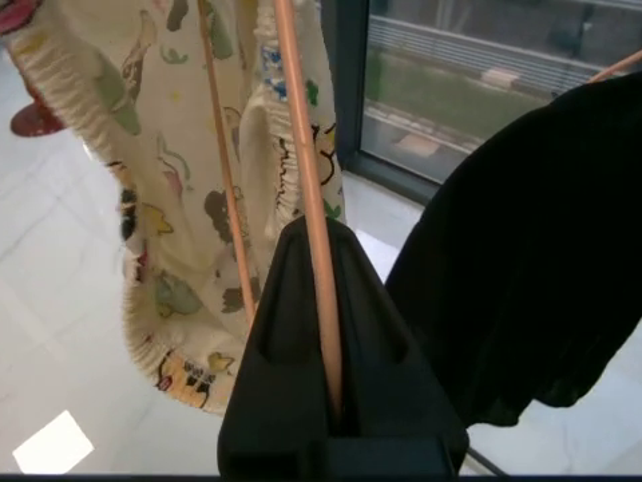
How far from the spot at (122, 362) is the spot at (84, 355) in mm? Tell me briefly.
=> Best guess: 121 mm.
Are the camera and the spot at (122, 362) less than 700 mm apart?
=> Nope.
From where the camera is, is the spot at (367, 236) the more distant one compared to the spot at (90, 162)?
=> Nope.
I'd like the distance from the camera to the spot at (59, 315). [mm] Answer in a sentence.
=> I'd estimate 1254 mm.
